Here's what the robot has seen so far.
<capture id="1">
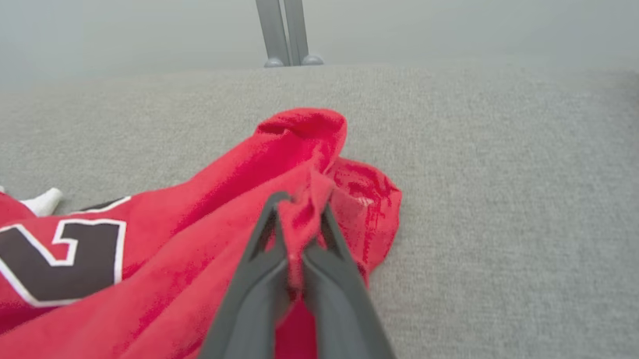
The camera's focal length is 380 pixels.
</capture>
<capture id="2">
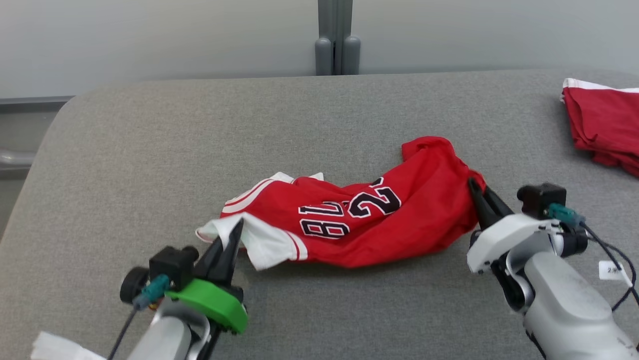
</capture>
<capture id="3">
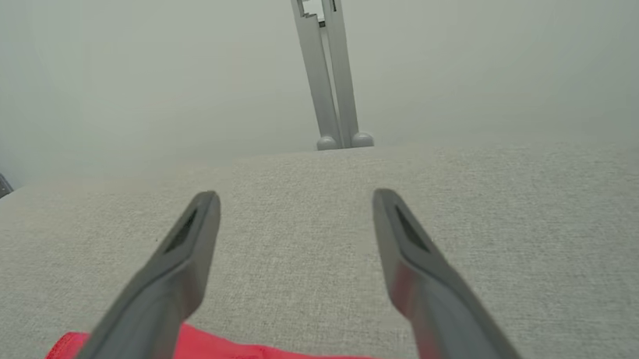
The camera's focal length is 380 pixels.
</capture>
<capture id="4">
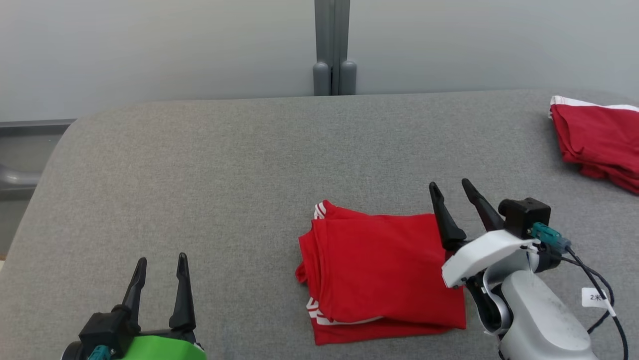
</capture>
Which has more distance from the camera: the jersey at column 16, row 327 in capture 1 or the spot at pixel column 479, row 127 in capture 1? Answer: spot at pixel column 479, row 127 in capture 1
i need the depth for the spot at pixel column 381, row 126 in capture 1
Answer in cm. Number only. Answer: 28
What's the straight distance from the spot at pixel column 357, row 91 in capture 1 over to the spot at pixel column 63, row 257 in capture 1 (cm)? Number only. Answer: 25
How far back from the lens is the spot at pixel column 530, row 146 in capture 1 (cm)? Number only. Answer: 25
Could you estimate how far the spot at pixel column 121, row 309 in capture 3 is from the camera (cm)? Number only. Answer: 7
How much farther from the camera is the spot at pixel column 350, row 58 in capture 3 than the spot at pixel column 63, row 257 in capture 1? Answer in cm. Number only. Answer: 53
